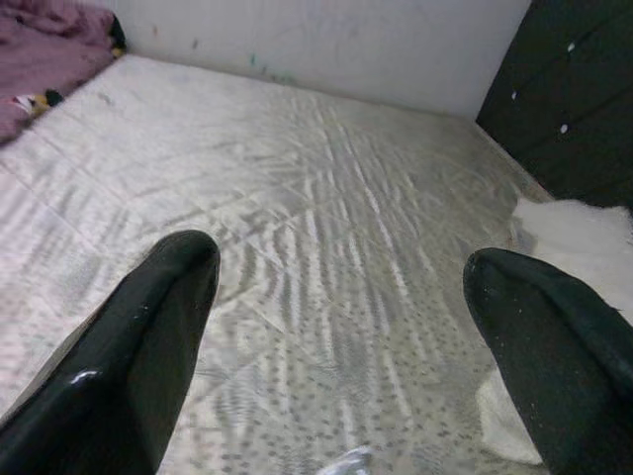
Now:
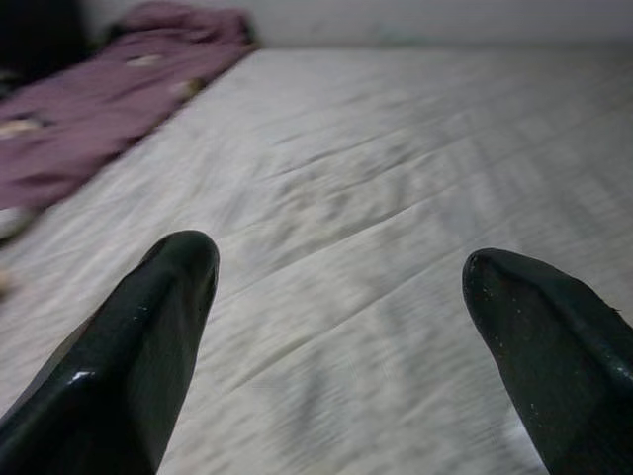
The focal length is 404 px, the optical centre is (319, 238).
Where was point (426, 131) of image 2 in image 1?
[282, 196]
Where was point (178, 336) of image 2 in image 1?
on the gripper
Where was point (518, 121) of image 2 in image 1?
[361, 193]
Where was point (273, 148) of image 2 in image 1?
[131, 203]
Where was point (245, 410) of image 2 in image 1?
out of view
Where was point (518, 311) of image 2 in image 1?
on the gripper
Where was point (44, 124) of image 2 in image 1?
out of view
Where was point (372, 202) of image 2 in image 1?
[221, 281]
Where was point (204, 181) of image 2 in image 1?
[49, 241]
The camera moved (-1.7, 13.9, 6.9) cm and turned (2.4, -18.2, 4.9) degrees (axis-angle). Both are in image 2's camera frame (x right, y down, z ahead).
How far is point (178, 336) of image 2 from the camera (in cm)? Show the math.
In image 1: it moves with the camera, so can't triangulate
Depth ≈ 7.7 cm
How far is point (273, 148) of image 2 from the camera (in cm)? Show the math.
In image 1: (131, 203)
Lens distortion: small
With the camera's turn undone = (131, 203) rotated by (-2.4, 18.2, -4.9) degrees = (270, 232)
Shift in y = 232 − 148 = 84 px
Pixels from centre = 232 − 238 = -6 px
Depth = (focal length × move down − pixels from centre × move ahead) ÷ shift = (404 × 13.9 − (-6) × 6.9) ÷ 84 = (5615.6 − (-41.4)) ÷ 84 = 5657 ÷ 84 = 67.3 cm
